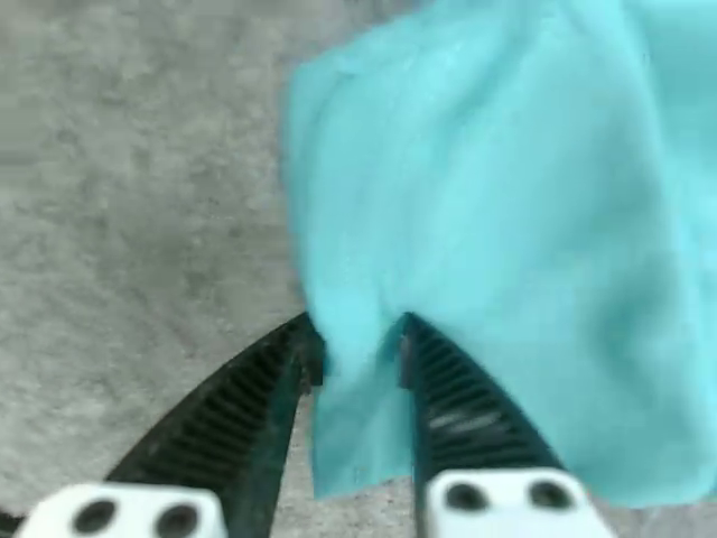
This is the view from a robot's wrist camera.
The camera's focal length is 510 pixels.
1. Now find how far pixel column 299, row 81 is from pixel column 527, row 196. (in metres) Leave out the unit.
0.054
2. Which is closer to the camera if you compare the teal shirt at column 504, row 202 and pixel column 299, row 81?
pixel column 299, row 81
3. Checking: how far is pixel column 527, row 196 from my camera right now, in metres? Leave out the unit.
0.110
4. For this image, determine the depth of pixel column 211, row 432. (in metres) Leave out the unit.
0.089
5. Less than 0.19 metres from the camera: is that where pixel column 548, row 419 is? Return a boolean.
True
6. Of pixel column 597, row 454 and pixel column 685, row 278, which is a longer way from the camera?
pixel column 597, row 454
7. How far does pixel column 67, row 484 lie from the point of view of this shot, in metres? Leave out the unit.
0.149
